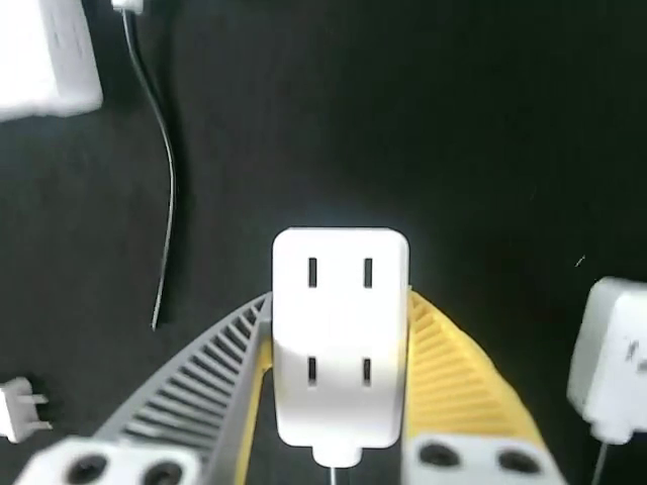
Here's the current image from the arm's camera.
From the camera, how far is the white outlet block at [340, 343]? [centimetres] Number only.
11.1
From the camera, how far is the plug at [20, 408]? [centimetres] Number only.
19.5
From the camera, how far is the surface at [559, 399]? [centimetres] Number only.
17.8
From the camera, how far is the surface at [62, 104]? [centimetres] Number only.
16.8
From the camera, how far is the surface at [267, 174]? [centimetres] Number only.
17.9
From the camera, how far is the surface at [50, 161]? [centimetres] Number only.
18.7
